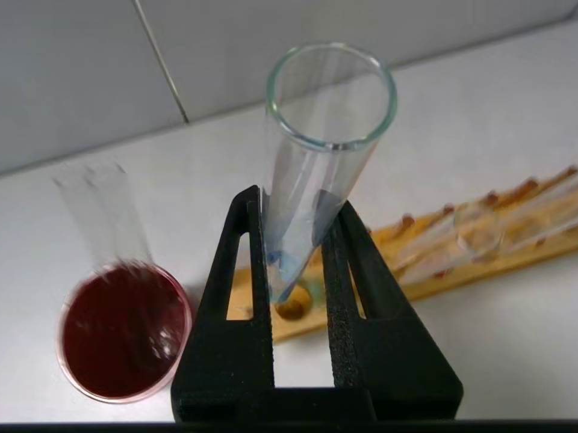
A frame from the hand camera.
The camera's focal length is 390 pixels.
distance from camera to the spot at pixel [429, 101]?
38 centimeters
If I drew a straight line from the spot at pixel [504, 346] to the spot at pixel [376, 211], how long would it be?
14 centimeters
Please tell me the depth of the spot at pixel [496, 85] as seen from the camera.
39 centimeters
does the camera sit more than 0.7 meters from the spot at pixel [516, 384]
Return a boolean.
False
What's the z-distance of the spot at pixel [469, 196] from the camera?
35 centimeters
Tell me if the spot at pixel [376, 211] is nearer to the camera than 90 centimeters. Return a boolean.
True
